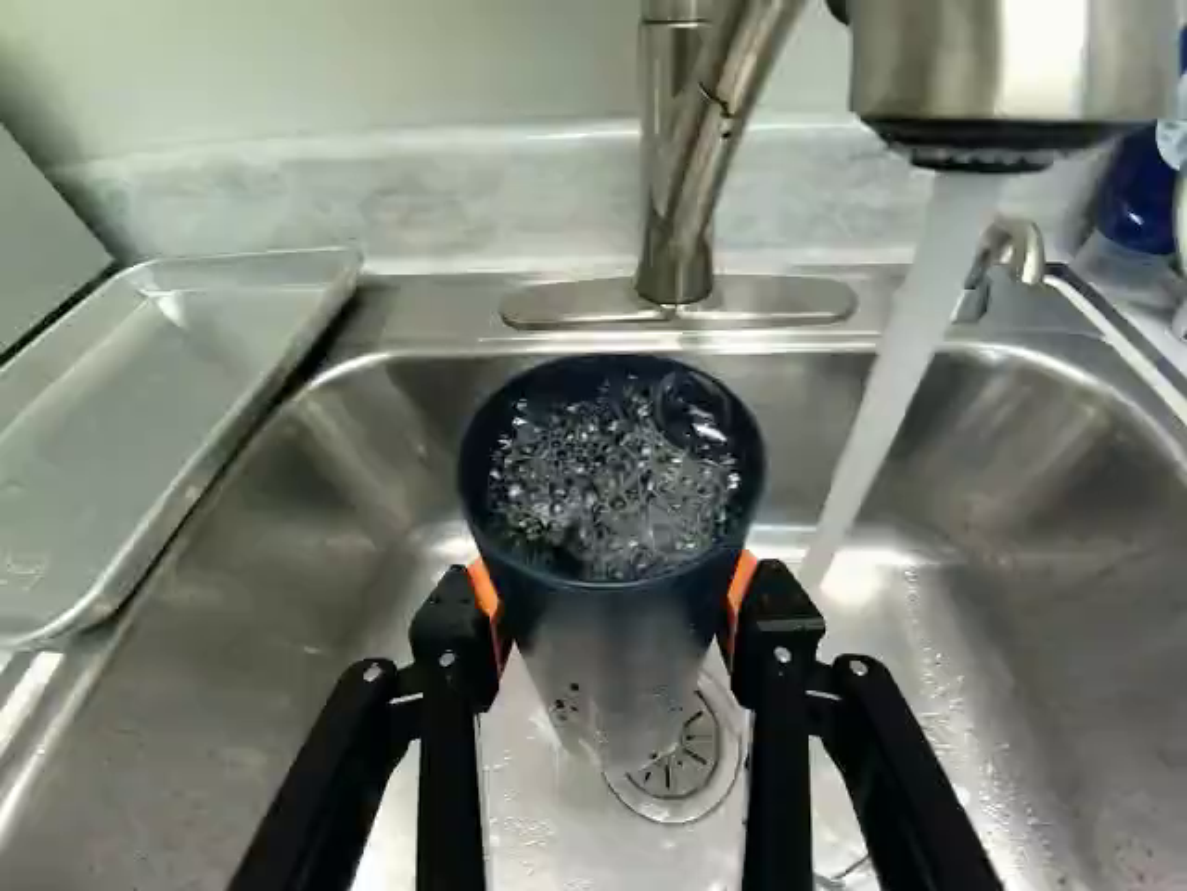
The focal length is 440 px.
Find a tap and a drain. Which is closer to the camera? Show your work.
Tap: pixel (967, 84), depth ≈ 6.8 cm
Drain: pixel (690, 778), depth ≈ 33.5 cm
Depths: 6.8 < 33.5
Closer to the camera: tap
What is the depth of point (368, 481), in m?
0.35
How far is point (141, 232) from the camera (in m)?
0.39
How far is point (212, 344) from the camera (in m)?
0.34
